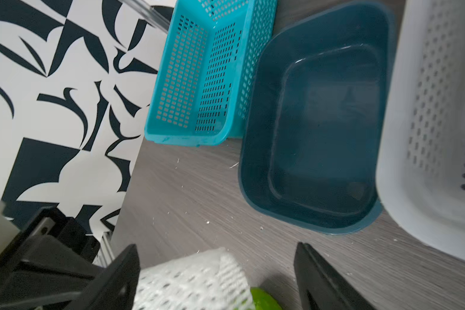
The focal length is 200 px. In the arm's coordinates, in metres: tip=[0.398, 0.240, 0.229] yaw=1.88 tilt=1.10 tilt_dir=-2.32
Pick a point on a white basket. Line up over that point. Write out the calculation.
White basket: pixel (447, 165)
Spot straight below the gripper: (349, 244)
Offset right in the picture ~ 0.100 m
Offset up in the picture ~ 0.065 m
Picture right, in the arm's axes = (cos(yaw), sin(yaw)) = (cos(1.88), sin(1.88)) = (-0.304, 0.953)
Picture up, in the arm's axes = (-sin(yaw), cos(yaw)) = (-0.953, -0.304)
Move = offset right * picture right + offset up * picture up = 0.100 * (-0.304, 0.953) + 0.065 * (-0.953, -0.304) = (-0.092, 0.076) m
Target = tip + move = (0.398, 0.240) + (-0.092, 0.076) = (0.306, 0.316) m
Length of the move = sqrt((-0.092)**2 + 0.076**2) = 0.119 m
Lined up to begin with (within 0.02 m)? 0.119 >= 0.02, so no
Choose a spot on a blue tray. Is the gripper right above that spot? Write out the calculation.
Blue tray: pixel (308, 159)
Spot straight below the gripper: (349, 244)
Offset right in the picture ~ -0.028 m
Offset up in the picture ~ 0.101 m
Picture right, in the arm's axes = (cos(yaw), sin(yaw)) = (cos(1.88), sin(1.88)) = (-0.304, 0.953)
Picture up, in the arm's axes = (-sin(yaw), cos(yaw)) = (-0.953, -0.304)
Move = offset right * picture right + offset up * picture up = -0.028 * (-0.304, 0.953) + 0.101 * (-0.953, -0.304) = (-0.088, -0.057) m
Target = tip + move = (0.398, 0.240) + (-0.088, -0.057) = (0.310, 0.183) m
Length of the move = sqrt((-0.088)**2 + (-0.057)**2) = 0.105 m
Lined up (within 0.02 m)? 0.105 >= 0.02, so no
